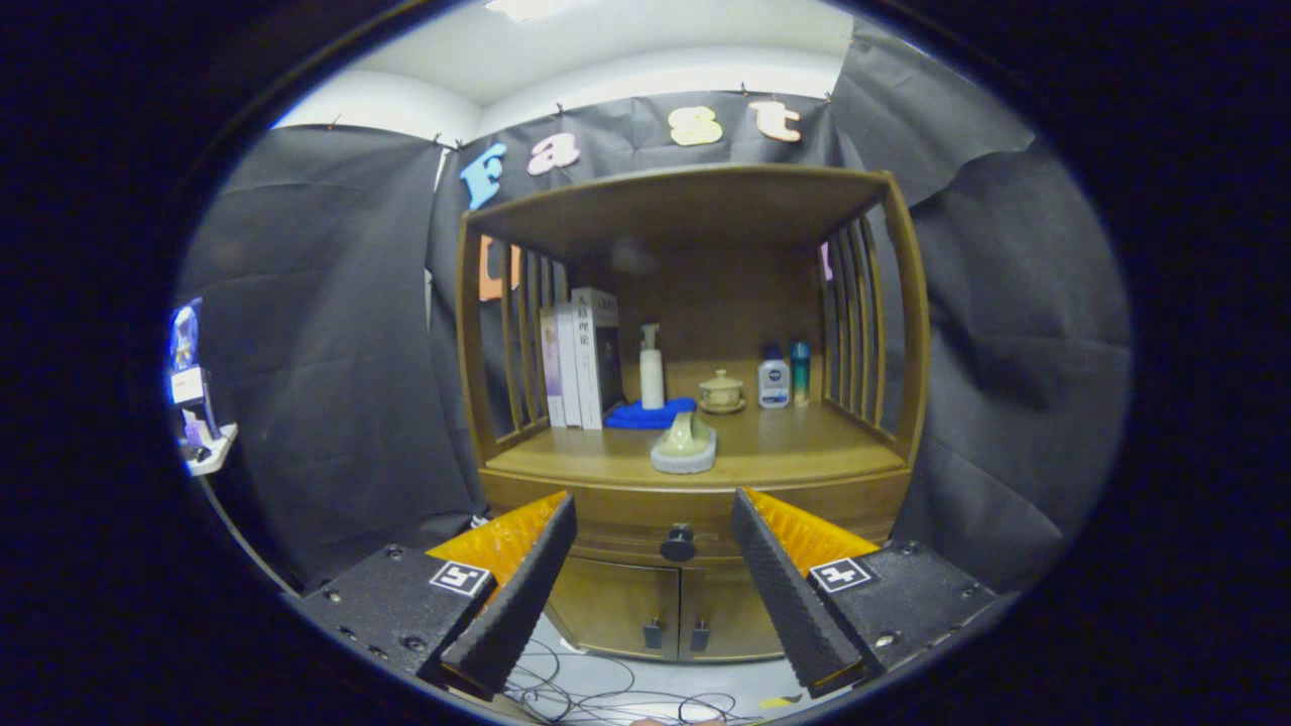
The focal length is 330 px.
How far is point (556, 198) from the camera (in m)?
0.342
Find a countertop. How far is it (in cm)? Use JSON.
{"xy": [797, 454], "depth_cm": 36.9}
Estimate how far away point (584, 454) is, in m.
0.426
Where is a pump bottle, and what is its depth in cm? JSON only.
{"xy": [652, 368], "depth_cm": 63.0}
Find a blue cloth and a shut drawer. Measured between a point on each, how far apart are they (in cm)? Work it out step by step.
Blue cloth: at (643, 417), depth ≈ 54.8 cm
Shut drawer: at (646, 539), depth ≈ 32.3 cm
Difference across the image ≈ 12.9 cm
Depth difference = 54.8 - 32.3 = 22.5 cm
Distance = √(difference across the image² + depth difference²) = √(12.9² + 22.5²) = 25.9 cm
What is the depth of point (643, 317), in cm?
67.1
